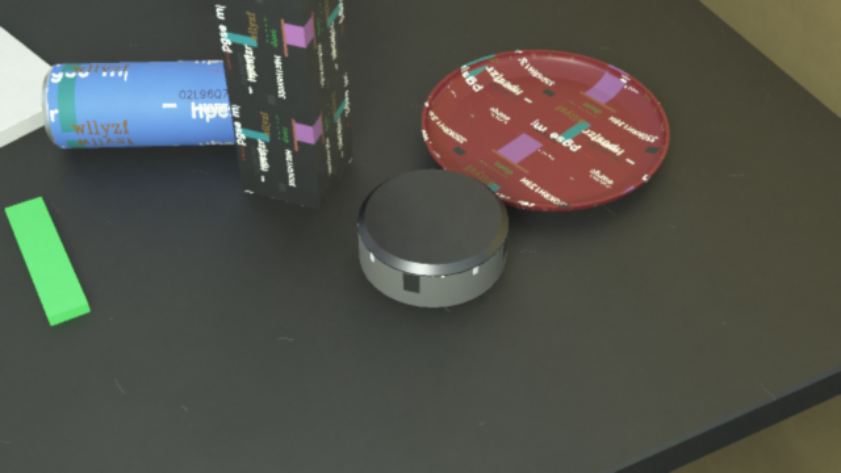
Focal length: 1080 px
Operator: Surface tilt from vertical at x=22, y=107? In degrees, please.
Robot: ~90 deg
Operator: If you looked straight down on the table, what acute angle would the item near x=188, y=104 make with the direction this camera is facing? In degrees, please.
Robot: ~88 deg
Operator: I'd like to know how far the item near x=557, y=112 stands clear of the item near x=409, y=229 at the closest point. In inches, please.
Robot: ~0.3 inches
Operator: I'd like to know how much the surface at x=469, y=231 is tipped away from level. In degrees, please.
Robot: ~0 deg
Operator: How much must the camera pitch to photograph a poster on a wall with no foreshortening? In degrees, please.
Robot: ~45 deg
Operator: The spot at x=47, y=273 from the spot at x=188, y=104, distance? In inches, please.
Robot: ~5.3 inches
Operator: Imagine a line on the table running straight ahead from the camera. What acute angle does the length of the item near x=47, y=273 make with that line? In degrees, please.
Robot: ~29 deg
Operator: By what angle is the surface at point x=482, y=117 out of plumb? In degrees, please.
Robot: ~90 deg
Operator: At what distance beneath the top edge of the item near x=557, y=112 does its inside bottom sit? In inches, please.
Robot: ~0.4 inches
